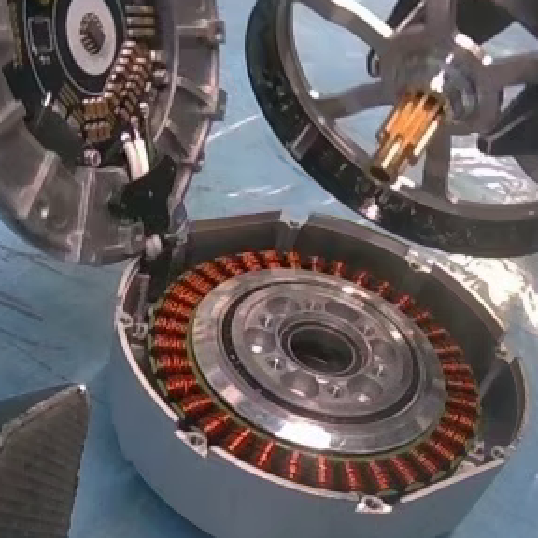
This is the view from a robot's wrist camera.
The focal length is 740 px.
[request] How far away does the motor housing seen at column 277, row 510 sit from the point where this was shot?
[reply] About 12.8 centimeters
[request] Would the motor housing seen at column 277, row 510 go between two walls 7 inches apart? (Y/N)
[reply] Y
